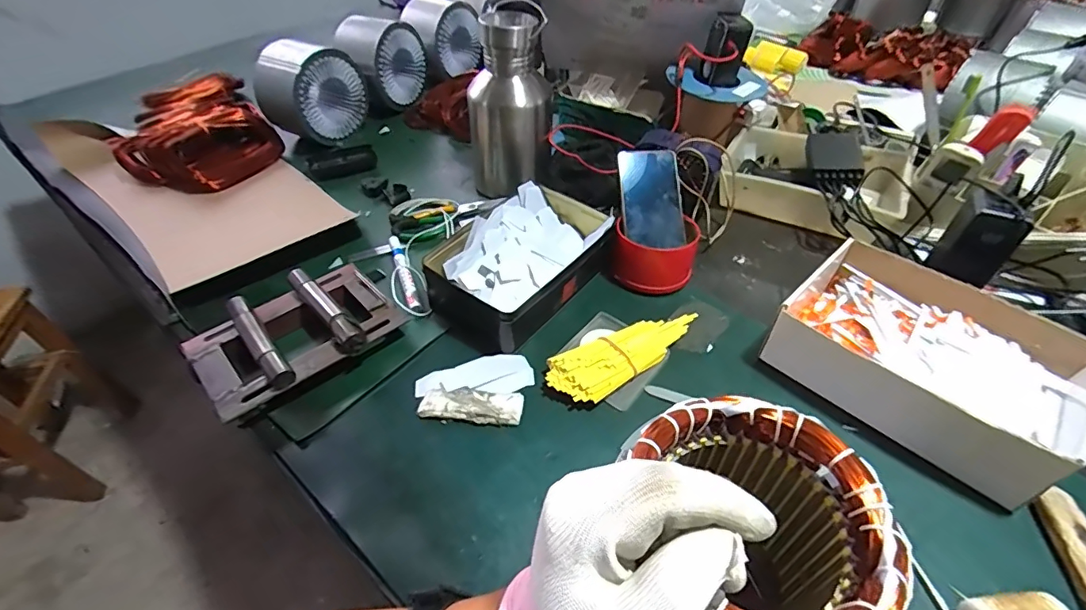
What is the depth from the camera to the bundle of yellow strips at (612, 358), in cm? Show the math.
Edges: (544, 381), (698, 316)
Real span parallel to the image plane ≈ 18.1 cm
Span in pixels = sqrt((698 - 544)^2 + (381 - 316)^2) = 167 px
Focal length ≈ 490 px
Depth = focal length * real span / span in pixels = 490 * 18.1 / 167 = 53.1 cm
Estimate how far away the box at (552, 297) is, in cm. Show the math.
Edges: (450, 327), (584, 204)
Real span parallel to the image plane ≈ 22.7 cm
Span in pixels = sqrt((584 - 450)^2 + (327 - 204)^2) = 182 px
Depth = focal length * real span / span in pixels = 490 * 22.7 / 182 = 61.1 cm
